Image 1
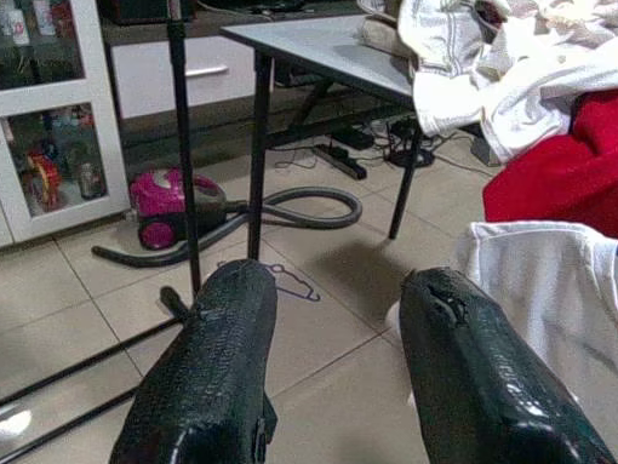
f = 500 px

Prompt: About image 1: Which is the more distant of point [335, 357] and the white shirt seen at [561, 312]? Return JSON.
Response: {"estimate": "point [335, 357]"}

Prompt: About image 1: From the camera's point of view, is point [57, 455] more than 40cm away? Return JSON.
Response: {"estimate": true}

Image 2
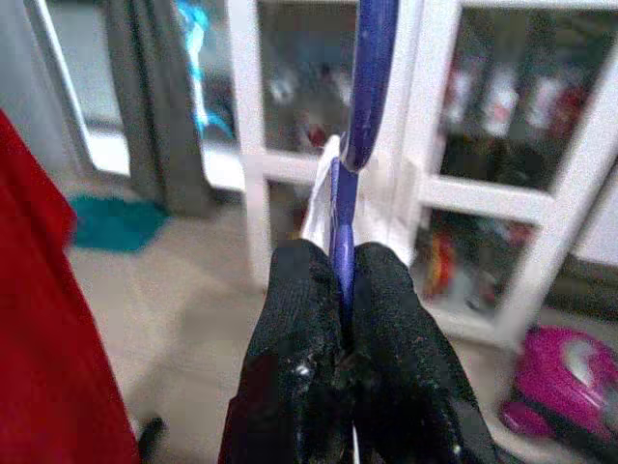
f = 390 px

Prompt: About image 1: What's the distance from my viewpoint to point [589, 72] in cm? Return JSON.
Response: {"estimate_cm": 53.7}

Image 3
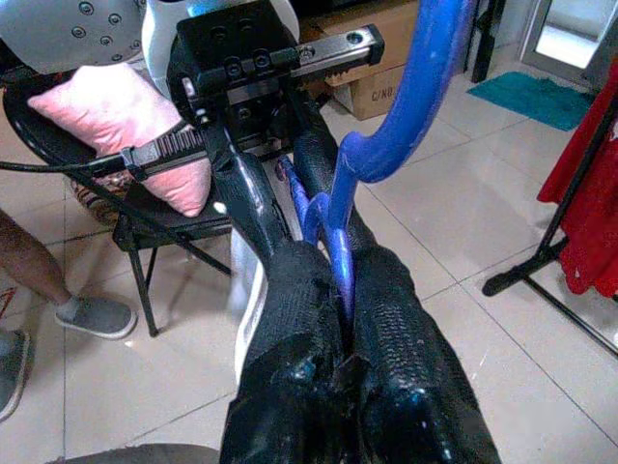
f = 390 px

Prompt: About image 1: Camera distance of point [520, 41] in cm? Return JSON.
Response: {"estimate_cm": 66.9}

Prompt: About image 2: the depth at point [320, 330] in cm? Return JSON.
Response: {"estimate_cm": 6.4}

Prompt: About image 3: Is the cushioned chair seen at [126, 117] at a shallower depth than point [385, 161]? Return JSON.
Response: {"estimate": false}

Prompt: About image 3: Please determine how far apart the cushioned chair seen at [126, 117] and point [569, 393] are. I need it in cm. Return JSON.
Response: {"estimate_cm": 113.1}

